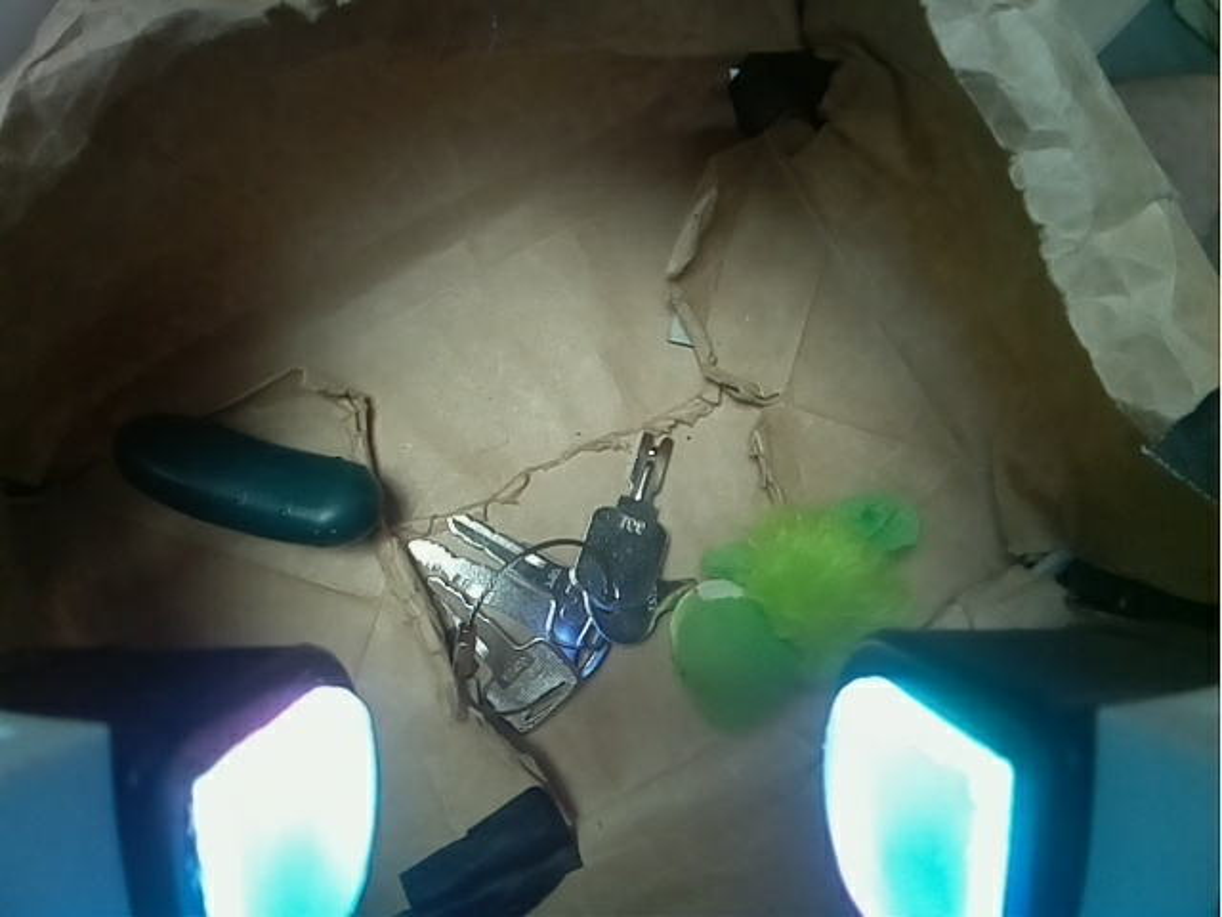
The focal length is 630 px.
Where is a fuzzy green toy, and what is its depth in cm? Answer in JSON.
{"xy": [816, 581], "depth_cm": 14.6}
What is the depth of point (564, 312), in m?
0.184
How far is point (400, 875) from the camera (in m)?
0.162
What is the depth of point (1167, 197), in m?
0.080
